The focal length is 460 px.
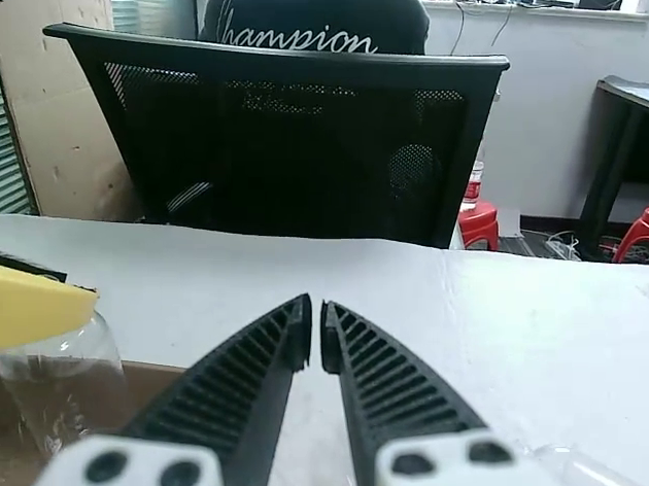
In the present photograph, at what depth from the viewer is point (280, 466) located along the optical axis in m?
0.250

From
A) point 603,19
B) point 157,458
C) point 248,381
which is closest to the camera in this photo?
point 157,458

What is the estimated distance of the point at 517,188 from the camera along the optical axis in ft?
6.679

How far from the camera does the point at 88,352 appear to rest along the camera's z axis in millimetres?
189

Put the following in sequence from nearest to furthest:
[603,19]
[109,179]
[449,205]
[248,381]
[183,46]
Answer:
1. [248,381]
2. [183,46]
3. [449,205]
4. [109,179]
5. [603,19]

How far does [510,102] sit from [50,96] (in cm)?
160.9

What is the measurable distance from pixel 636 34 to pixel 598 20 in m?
0.158

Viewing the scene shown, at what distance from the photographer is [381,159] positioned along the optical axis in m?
0.526

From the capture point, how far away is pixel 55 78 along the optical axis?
108.5 cm

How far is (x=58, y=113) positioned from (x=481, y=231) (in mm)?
1180

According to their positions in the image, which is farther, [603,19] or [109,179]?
[603,19]

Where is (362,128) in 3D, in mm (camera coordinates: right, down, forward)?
(40, -122, 492)

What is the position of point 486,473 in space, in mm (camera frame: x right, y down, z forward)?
(25, 35, 70)

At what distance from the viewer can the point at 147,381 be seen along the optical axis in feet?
0.789

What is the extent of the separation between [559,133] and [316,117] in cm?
175.2

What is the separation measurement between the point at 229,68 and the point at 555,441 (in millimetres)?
397

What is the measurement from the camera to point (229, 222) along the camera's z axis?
0.614 m

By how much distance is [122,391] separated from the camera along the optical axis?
21.1cm

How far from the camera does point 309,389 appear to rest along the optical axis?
0.300m

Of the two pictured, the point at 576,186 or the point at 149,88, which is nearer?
the point at 149,88

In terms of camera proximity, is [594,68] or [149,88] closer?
[149,88]

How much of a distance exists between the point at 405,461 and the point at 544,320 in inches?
13.70

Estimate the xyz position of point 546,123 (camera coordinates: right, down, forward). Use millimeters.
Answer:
(908, -491, 1889)
